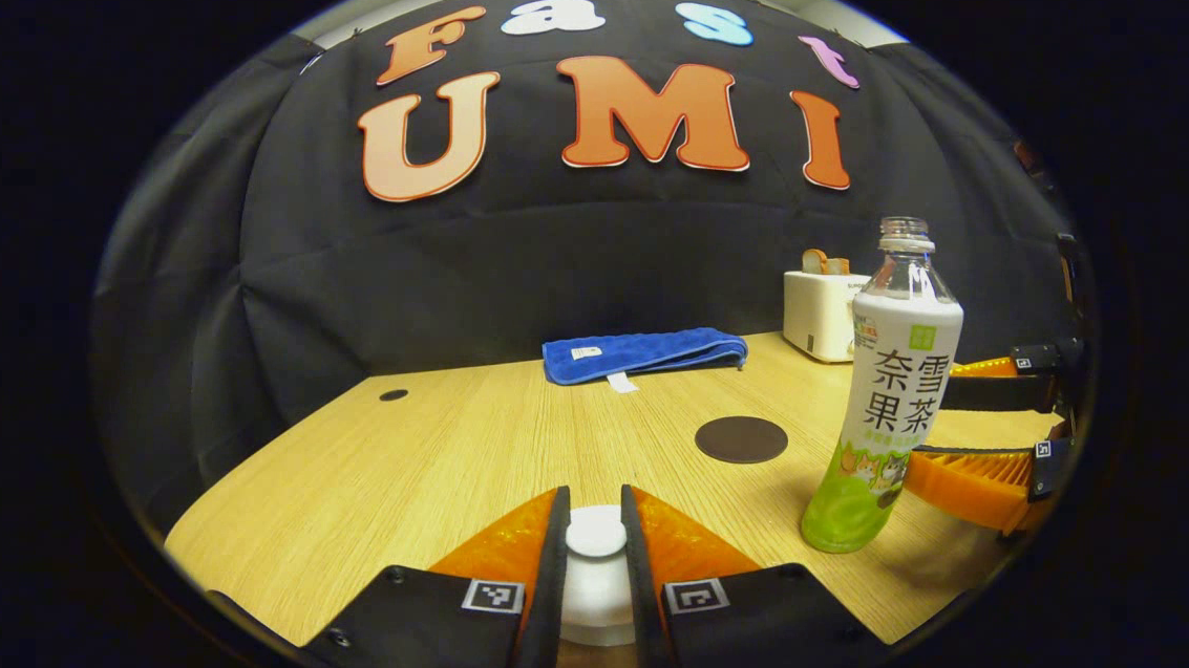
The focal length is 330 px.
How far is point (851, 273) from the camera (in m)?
0.56
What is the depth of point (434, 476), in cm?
29.8
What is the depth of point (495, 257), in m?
0.58
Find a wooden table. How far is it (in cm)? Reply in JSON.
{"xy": [422, 471], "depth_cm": 30.7}
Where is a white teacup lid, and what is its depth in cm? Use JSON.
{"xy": [596, 539], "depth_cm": 10.6}
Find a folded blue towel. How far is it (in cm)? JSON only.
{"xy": [642, 353], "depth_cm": 58.0}
